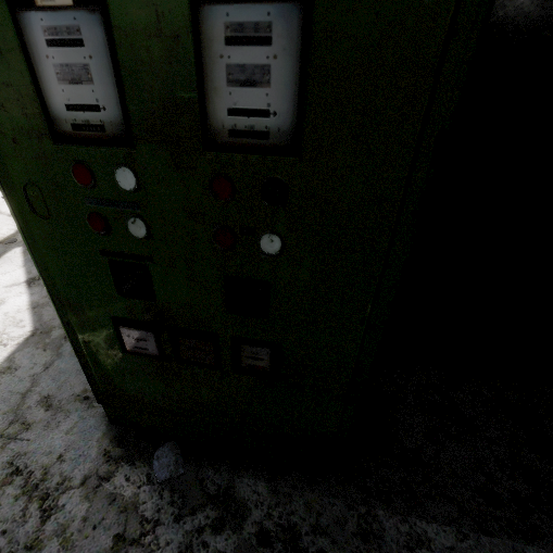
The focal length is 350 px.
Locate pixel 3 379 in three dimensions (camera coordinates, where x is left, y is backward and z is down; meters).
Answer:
(1.81, -2.13, 0.68)

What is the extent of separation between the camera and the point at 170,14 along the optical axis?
0.77 metres

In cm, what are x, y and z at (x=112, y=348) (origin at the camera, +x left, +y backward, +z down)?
(74, -148, 32)

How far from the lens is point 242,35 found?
776 mm

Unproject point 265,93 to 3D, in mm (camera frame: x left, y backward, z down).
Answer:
(30, -832, -421)

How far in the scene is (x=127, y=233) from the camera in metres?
1.12

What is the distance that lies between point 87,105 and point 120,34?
0.20 metres

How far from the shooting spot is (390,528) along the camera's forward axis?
1605 millimetres

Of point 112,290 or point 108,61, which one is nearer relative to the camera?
point 108,61

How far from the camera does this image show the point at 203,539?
4.93 ft

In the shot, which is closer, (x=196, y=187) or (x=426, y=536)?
(x=196, y=187)

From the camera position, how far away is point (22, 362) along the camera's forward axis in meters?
2.26

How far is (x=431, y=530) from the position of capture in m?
1.61

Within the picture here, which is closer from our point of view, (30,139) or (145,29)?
(145,29)

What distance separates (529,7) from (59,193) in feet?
5.20

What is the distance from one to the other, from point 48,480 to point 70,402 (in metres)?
0.47

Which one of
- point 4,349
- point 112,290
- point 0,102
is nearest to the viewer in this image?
point 0,102

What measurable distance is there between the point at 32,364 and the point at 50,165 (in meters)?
1.84

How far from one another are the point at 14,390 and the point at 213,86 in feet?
7.52

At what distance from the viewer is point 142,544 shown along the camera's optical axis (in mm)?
1466

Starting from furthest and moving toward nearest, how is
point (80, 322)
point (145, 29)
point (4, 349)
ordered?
point (4, 349) → point (80, 322) → point (145, 29)

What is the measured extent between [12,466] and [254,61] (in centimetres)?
220

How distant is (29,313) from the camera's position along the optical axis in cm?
266
